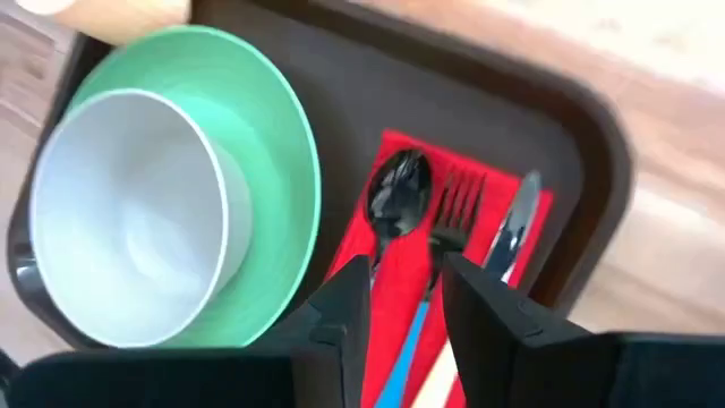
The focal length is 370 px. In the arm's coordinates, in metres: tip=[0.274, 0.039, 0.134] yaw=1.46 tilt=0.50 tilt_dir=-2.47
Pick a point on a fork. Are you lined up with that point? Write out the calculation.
Fork: at (454, 210)
Going straight down, the gripper lands at: (461, 231)
Offset right in the image ≈ -0.004 m
Offset up in the image ≈ 0.014 m
Image right, in the arm's axes = (cos(yaw), sin(yaw)) = (cos(1.46), sin(1.46)) = (0.111, 0.994)
Image up, in the arm's axes = (-sin(yaw), cos(yaw)) = (-0.994, 0.111)
Move = offset right · image right + offset up · image up = -0.004 · (0.111, 0.994) + 0.014 · (-0.994, 0.111) = (-0.014, -0.002) m
Goal = tip + move = (0.274, 0.039) + (-0.014, -0.002) = (0.260, 0.037) m
Distance to move = √((-0.014)² + (-0.002)²) = 0.014 m
Lined up (within 0.02 m)? 0.014 < 0.02, so yes
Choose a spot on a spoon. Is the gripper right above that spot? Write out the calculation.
Spoon: at (399, 194)
Going straight down, the gripper lands at: (461, 231)
Offset right in the image ≈ -0.038 m
Offset up in the image ≈ 0.024 m
Image right, in the arm's axes = (cos(yaw), sin(yaw)) = (cos(1.46), sin(1.46)) = (0.111, 0.994)
Image up, in the arm's axes = (-sin(yaw), cos(yaw)) = (-0.994, 0.111)
Move = offset right · image right + offset up · image up = -0.038 · (0.111, 0.994) + 0.024 · (-0.994, 0.111) = (-0.028, -0.035) m
Goal = tip + move = (0.274, 0.039) + (-0.028, -0.035) = (0.246, 0.004) m
Distance to move = √((-0.028)² + (-0.035)²) = 0.045 m
Lined up (within 0.02 m)? 0.045 ≥ 0.02, so no
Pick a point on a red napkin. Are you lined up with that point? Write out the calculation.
Red napkin: at (390, 153)
Going straight down, the gripper lands at: (461, 231)
Offset right in the image ≈ -0.048 m
Offset up in the image ≈ 0.052 m
Image right, in the arm's axes = (cos(yaw), sin(yaw)) = (cos(1.46), sin(1.46)) = (0.111, 0.994)
Image up, in the arm's axes = (-sin(yaw), cos(yaw)) = (-0.994, 0.111)
Move = offset right · image right + offset up · image up = -0.048 · (0.111, 0.994) + 0.052 · (-0.994, 0.111) = (-0.057, -0.042) m
Goal = tip + move = (0.274, 0.039) + (-0.057, -0.042) = (0.217, -0.003) m
Distance to move = √((-0.057)² + (-0.042)²) = 0.071 m
Lined up (within 0.02 m)? 0.071 ≥ 0.02, so no
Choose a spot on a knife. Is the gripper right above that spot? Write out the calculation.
Knife: at (515, 221)
Going straight down, the gripper lands at: (461, 231)
Offset right in the image ≈ 0.033 m
Offset up in the image ≈ 0.007 m
Image right, in the arm's axes = (cos(yaw), sin(yaw)) = (cos(1.46), sin(1.46)) = (0.111, 0.994)
Image up, in the arm's axes = (-sin(yaw), cos(yaw)) = (-0.994, 0.111)
Move = offset right · image right + offset up · image up = 0.033 · (0.111, 0.994) + 0.007 · (-0.994, 0.111) = (-0.003, 0.034) m
Goal = tip + move = (0.274, 0.039) + (-0.003, 0.034) = (0.271, 0.073) m
Distance to move = √((-0.003)² + 0.034²) = 0.034 m
Lined up (within 0.02 m)? 0.034 ≥ 0.02, so no
